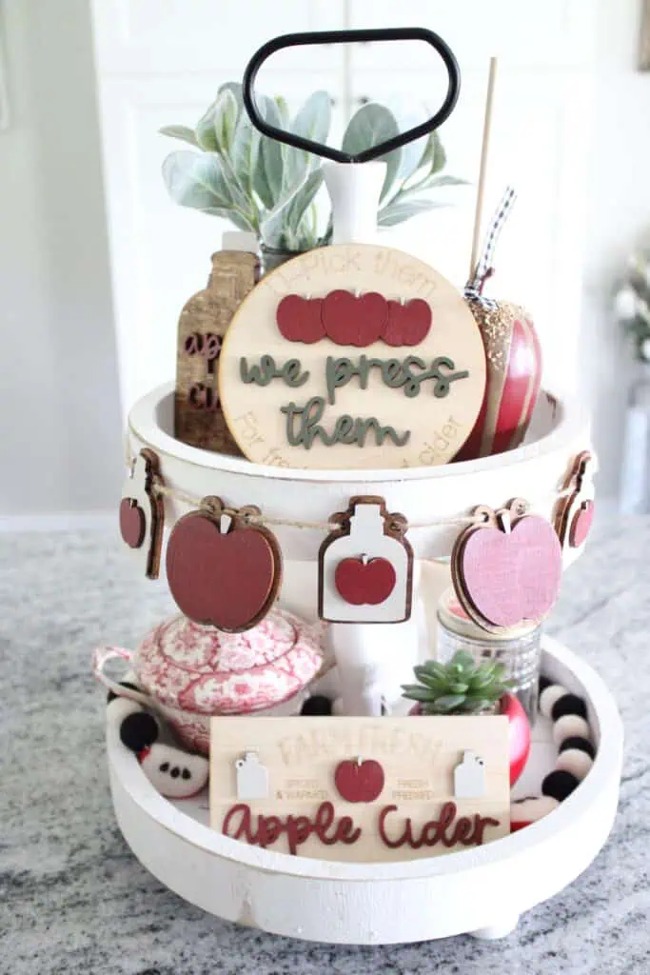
Query: Find the depth of the wooden skewer stick. In metres, please.
Result: Around 0.952 m.
Query: How far from the camera would you say the ceramic lid with knob is? In metres, please.
Result: Around 1.036 m.
Query: What's the actual width across the black and white bead garland at column 567, row 753? In metres, please.
Result: Around 0.027 m.
Query: What does the ceramic lid with knob measure lengthwise? In metres, please.
Result: Around 0.141 m.
Query: How much does the red candy apple at column 504, row 379 measure along its longest side? In metres, please.
Result: Around 0.101 m.
Query: what depth is the white wooden tray at column 384, row 887 at
In metres, please.
Result: Around 0.887 m.
